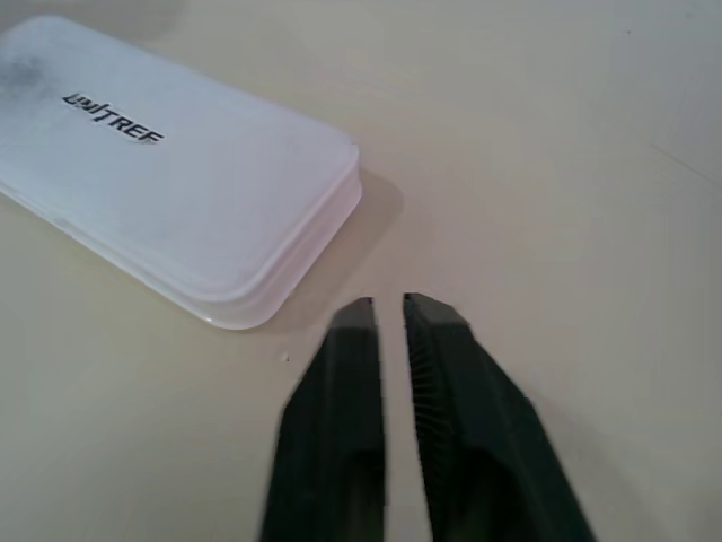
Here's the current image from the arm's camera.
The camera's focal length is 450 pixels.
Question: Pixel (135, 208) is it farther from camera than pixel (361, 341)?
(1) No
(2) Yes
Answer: 2

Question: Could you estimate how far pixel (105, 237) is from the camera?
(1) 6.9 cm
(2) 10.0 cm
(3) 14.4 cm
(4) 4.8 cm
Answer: 3

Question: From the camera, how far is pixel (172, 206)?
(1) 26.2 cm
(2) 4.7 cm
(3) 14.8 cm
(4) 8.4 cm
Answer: 3

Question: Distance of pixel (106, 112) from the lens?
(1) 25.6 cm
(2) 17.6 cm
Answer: 2

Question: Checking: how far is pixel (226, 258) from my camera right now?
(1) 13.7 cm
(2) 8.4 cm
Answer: 1

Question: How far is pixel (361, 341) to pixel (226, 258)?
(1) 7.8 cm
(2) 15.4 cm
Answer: 1

